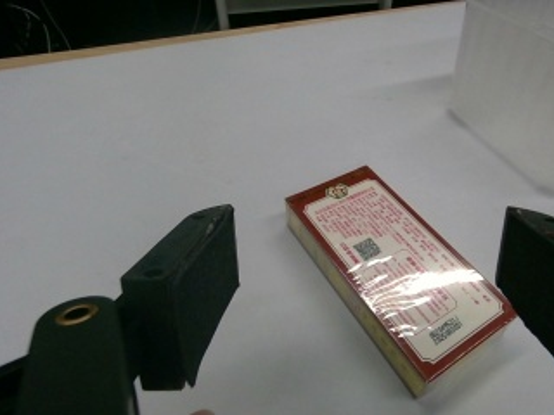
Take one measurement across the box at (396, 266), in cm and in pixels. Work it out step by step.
Physical size ≈ 6.1 cm
Endpoints: (346, 305), (439, 235)
Apparent size = sqrt((439 - 346)^2 + (305 - 235)^2) = 116 px
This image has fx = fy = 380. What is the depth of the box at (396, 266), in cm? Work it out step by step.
Depth = focal length * physical size / apparent size = 380 * 6.1 / 116 = 20.0 cm
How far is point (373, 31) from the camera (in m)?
0.438
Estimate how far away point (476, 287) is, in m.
0.180
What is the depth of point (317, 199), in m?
0.217
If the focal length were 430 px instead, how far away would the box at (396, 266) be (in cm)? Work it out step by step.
Depth = focal length * physical size / apparent size = 430 * 6.1 / 116 = 22.6 cm
